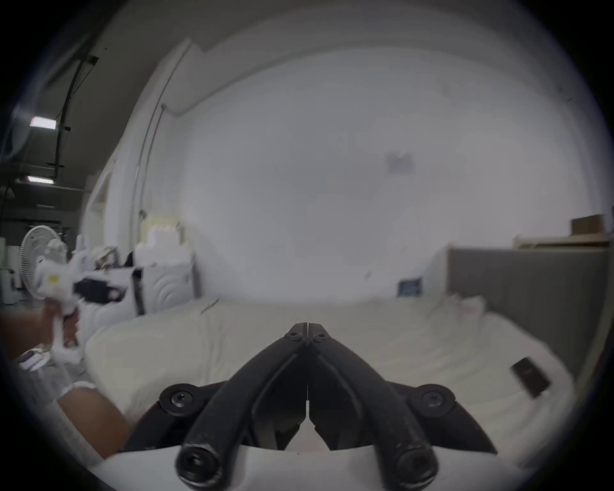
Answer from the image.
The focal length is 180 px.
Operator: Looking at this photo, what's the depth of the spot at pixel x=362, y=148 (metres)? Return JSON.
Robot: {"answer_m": 1.25}
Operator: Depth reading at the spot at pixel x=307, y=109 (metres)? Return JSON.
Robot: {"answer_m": 1.37}
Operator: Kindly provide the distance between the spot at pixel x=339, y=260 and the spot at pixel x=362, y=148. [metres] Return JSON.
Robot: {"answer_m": 0.88}
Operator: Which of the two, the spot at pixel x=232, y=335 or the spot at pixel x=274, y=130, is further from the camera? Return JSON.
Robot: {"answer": "spot at pixel x=274, y=130"}
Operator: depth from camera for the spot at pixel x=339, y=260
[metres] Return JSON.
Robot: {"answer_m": 1.30}
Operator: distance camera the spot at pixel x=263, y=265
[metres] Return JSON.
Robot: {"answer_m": 1.46}
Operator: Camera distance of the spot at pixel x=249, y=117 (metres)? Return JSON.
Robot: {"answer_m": 1.56}
